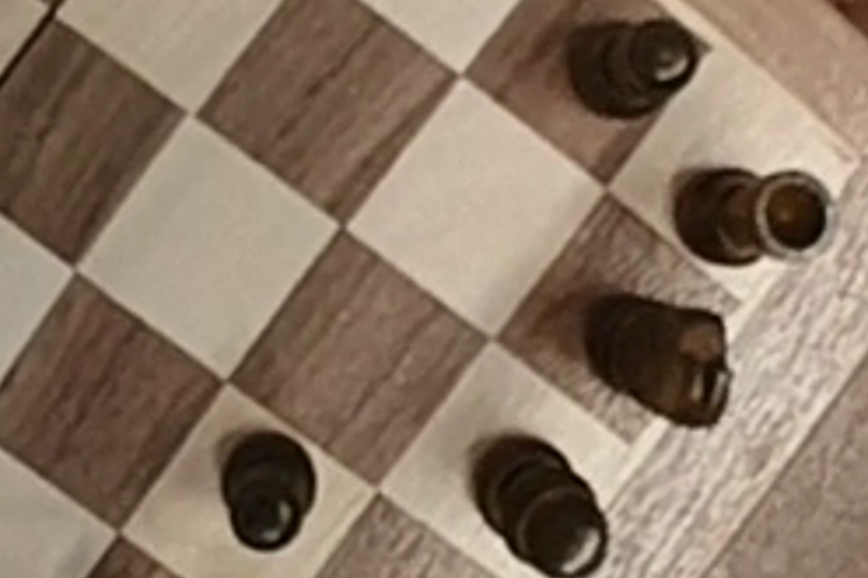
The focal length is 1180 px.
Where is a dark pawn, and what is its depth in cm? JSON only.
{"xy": [537, 502], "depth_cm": 16.0}
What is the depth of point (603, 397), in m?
0.192
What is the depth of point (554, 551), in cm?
15.3
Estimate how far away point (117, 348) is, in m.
0.183
